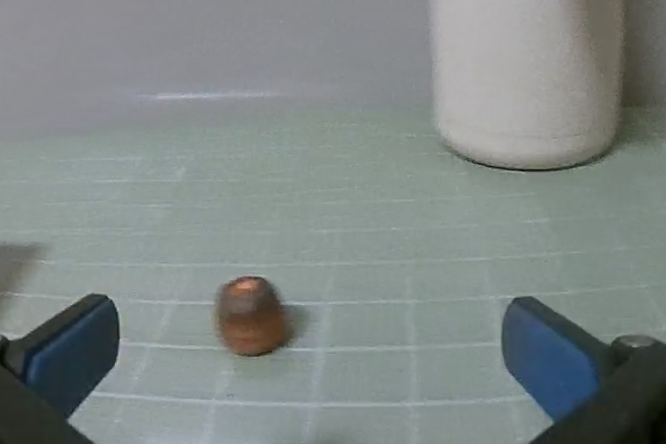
[request] Starting your eye at the small brown fruit located at x=251, y=317 in the image and moving it to the cream jug, does your gaze move right or left?
[reply] Right.
[request] Would making a life-size cutout of the cream jug as large as the small brown fruit located at x=251, y=317 really is require scaling it up?
[reply] No.
[request] Splitting the photo down the middle, which half would be safe to throw away if the cream jug is needed, right or left?
[reply] Left.
[request] From one position equally far from both, which of the cream jug or the small brown fruit located at x=251, y=317 would only fit entirely in the frame at a wider zoom?
[reply] The cream jug.
